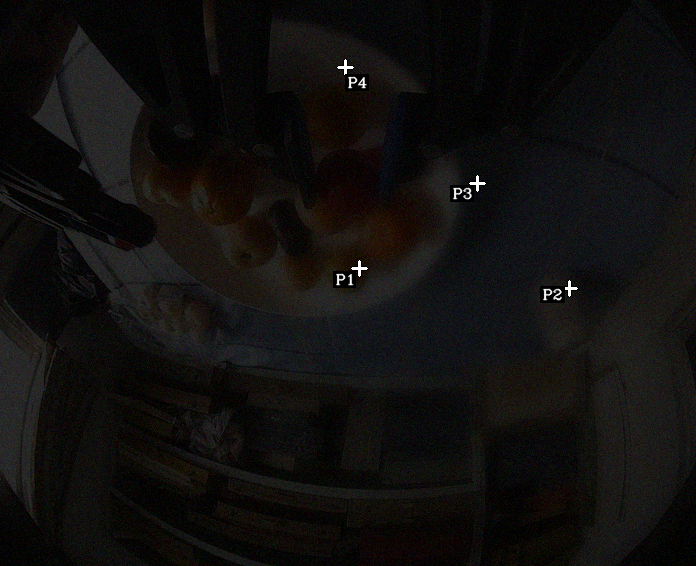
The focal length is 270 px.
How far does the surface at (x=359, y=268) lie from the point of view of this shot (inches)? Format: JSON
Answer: {"value_in": 8.5}
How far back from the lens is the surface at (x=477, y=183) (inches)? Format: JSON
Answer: {"value_in": 7.2}
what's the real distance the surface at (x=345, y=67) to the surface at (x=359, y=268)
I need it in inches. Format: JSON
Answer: {"value_in": 5.9}
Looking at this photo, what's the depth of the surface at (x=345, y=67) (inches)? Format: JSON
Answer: {"value_in": 4.7}
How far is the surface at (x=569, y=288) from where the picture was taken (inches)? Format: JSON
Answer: {"value_in": 8.6}
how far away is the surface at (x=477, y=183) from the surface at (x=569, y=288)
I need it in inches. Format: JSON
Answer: {"value_in": 6.8}
